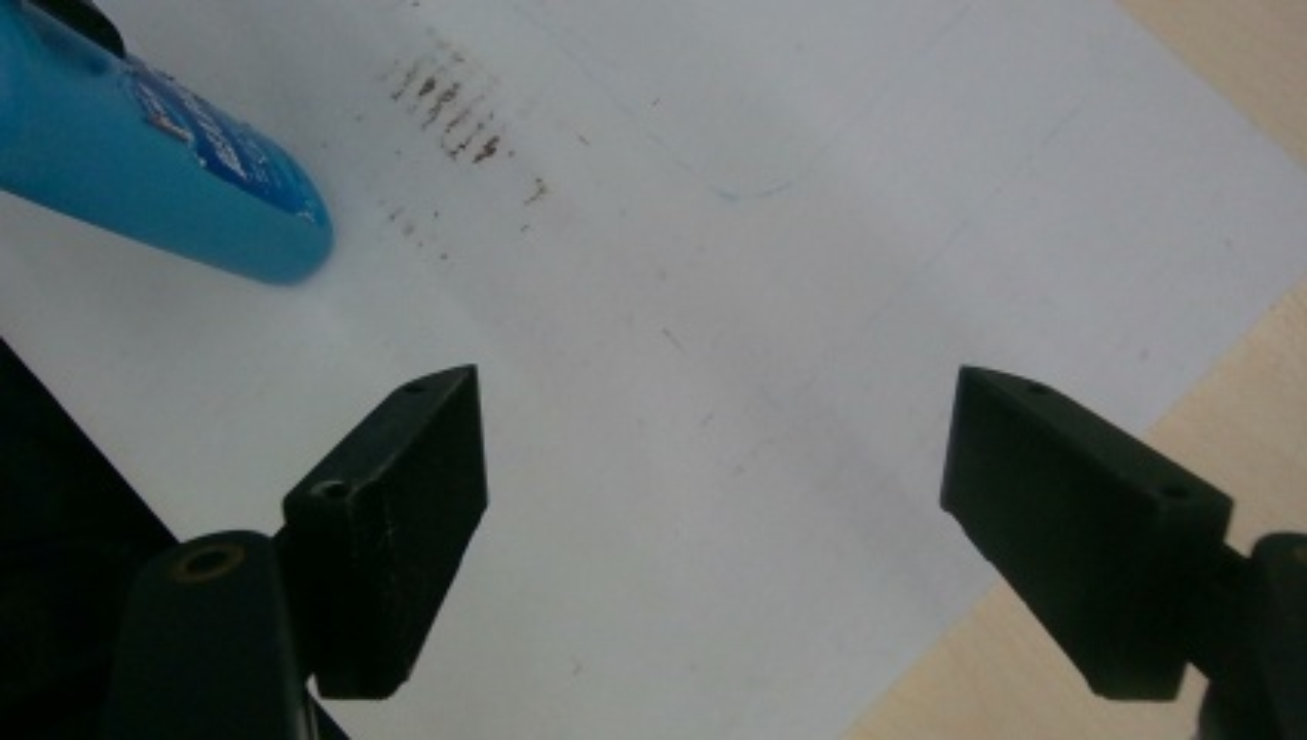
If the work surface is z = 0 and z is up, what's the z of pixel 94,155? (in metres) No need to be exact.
0.13 m
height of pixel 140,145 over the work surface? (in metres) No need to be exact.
0.12 m
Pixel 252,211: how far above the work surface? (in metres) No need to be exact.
0.06 m
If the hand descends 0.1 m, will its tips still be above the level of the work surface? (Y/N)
Y
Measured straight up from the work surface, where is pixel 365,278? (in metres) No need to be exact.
0.00 m
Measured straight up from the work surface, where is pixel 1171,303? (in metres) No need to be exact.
0.00 m
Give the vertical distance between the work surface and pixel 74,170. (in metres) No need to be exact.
0.13 m
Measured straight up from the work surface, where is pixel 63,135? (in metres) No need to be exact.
0.14 m
